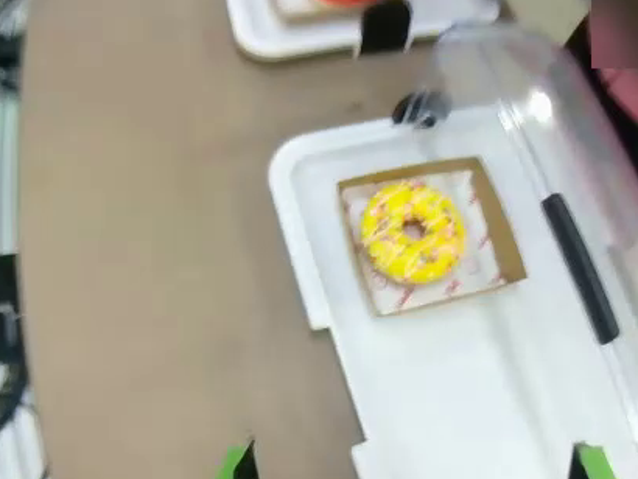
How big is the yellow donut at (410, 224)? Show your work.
Physical size ≈ 9.1 cm
Edges: (361, 233), (464, 233)
Size in the image = 464 - 361 = 103 px
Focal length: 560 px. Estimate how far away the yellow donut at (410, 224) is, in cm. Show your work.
Distance from the camera = focal length * physical size / size in the image = 560 * 9.1 / 103 = 49.5 cm
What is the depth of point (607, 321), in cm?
30.5
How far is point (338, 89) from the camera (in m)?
0.553
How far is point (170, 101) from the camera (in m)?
0.515
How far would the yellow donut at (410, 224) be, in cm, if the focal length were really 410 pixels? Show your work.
Distance from the camera = focal length * physical size / size in the image = 410 * 9.1 / 103 = 36.2 cm
